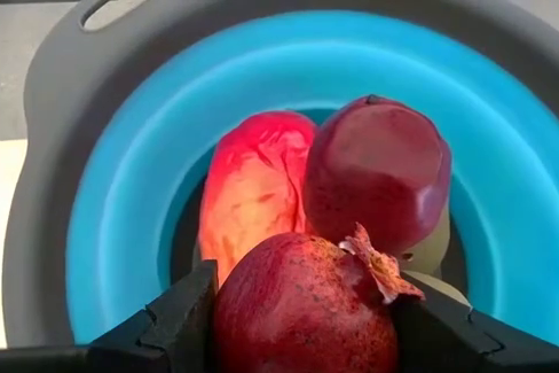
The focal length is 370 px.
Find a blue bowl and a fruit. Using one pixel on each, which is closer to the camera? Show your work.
Blue bowl: at (299, 61), depth ~ 15.6 cm
Fruit: at (305, 350), depth ~ 7.3 cm
Compare the depths: 7.3 < 15.6
Closer: fruit
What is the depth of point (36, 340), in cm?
9.9
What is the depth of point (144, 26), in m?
0.128
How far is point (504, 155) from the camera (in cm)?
14.7
